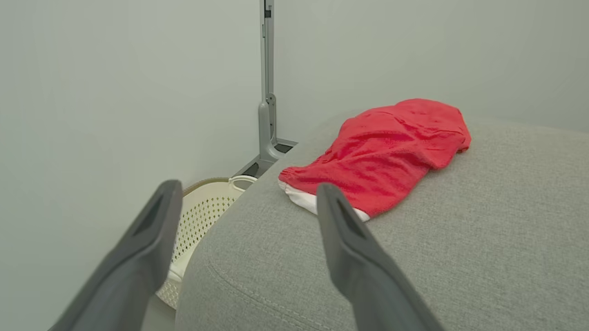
Q1. How far from the camera would you say the surface at (446, 204) is? Roughly is fine.
A1. 35 centimetres.

Q2. How far from the camera would you say the red garment seen at (384, 152) is? Roughly is fine.
A2. 36 centimetres.

Q3. How far from the camera would you say the surface at (314, 65) is? Roughly is fine.
A3. 103 centimetres.

Q4. How far from the camera would you say the surface at (41, 45) is? Roughly is fine.
A4. 40 centimetres.

Q5. How far from the camera would you say the surface at (571, 2) is? Roughly is fine.
A5. 76 centimetres.

Q6. How far from the camera would you say the surface at (575, 187) is? Roughly is fine.
A6. 38 centimetres.

Q7. How far from the camera would you say the surface at (304, 89) is? Roughly is fine.
A7. 108 centimetres.

Q8. Is the surface at (226, 237) more distant from the camera than 80 centimetres? Yes or no?
A8. No.

